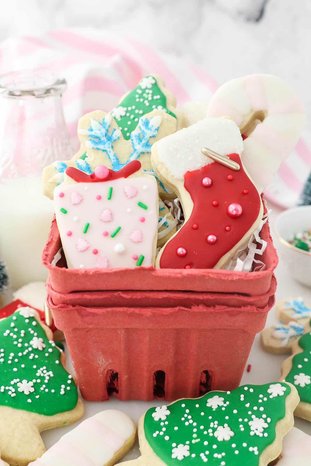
**Question:** Looking at this photo, what's the depth of the red cardboard container near column 158, row 275?
**Answer:** 12.9 inches

**Question:** Please estimate how far the pulp cardboard basket near column 158, row 325 lies from the red cardboard container near column 158, row 275.
**Answer:** 1.3 inches

**Question:** What distance is the pulp cardboard basket near column 158, row 325 from the camera at?
**Answer:** 13.6 inches

**Question:** What depth would a depth sensor at the camera report for the pink present cookie near column 108, row 218?
**Answer:** 13.9 inches

**Question:** How far off is pixel column 106, row 254 from whoever took this picture?
**Answer:** 13.7 inches

**Question:** Pixel column 81, row 279 and pixel column 41, row 219: which one is nearer to the camera?
**Answer:** Pixel column 81, row 279

**Question:** How far back from the lens is pixel column 230, row 229?
**Answer:** 13.8 inches

**Question:** Straight-line distance, pixel column 106, row 254 to the pink present cookie near column 108, row 218?
**Answer:** 0.8 inches

